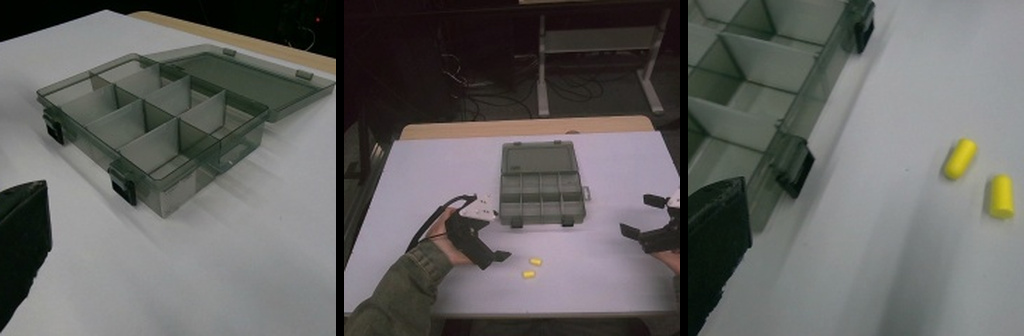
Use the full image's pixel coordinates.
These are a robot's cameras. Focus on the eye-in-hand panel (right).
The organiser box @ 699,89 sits 18.3 centimeters from the camera.
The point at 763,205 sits 16.0 centimeters from the camera.
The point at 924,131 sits 19.9 centimeters from the camera.
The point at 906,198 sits 18.1 centimeters from the camera.
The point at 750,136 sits 17.9 centimeters from the camera.
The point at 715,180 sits 18.9 centimeters from the camera.
